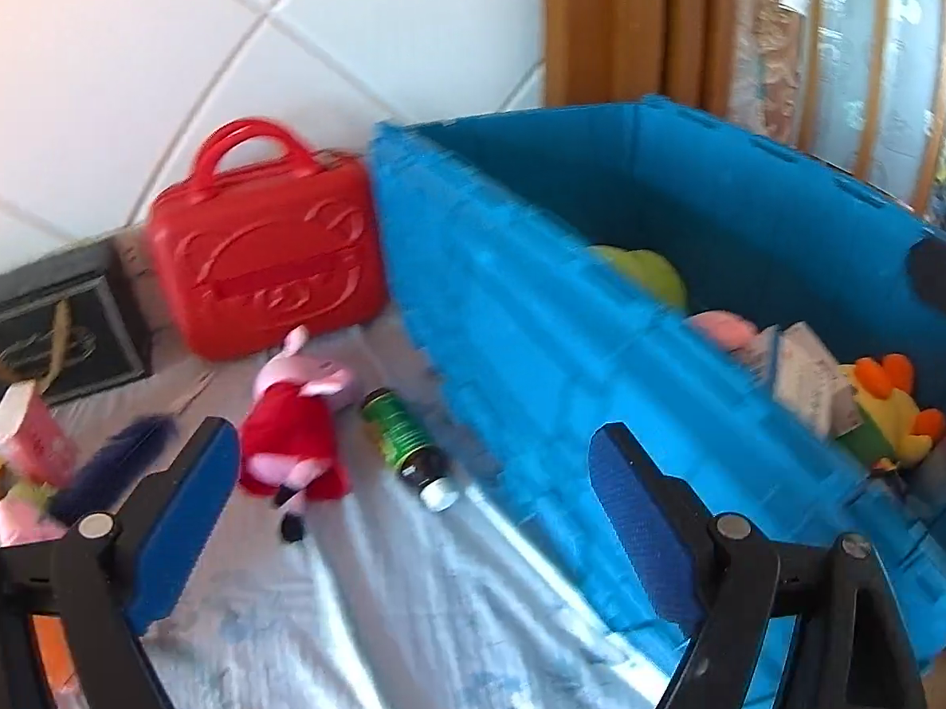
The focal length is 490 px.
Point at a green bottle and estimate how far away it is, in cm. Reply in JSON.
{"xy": [409, 446], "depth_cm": 45.5}
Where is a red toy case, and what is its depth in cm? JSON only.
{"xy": [265, 263], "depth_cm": 56.6}
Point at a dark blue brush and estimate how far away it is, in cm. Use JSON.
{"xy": [118, 462], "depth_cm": 46.3}
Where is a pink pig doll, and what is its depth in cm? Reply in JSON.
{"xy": [297, 422], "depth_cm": 43.8}
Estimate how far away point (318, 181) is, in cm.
55.8
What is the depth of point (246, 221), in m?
0.535
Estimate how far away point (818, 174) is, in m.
0.362
